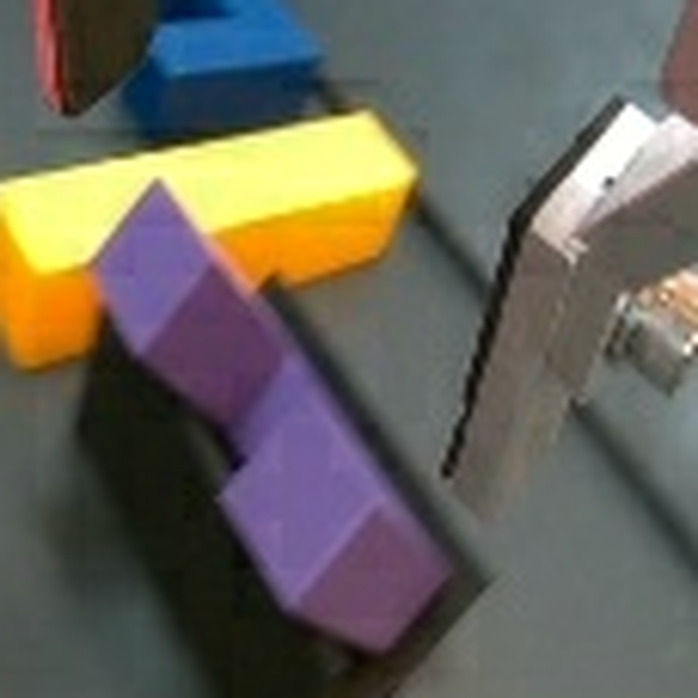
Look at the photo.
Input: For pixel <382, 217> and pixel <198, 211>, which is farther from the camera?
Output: pixel <382, 217>
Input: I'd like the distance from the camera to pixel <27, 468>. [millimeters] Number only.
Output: 313
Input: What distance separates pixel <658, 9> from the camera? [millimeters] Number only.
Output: 507
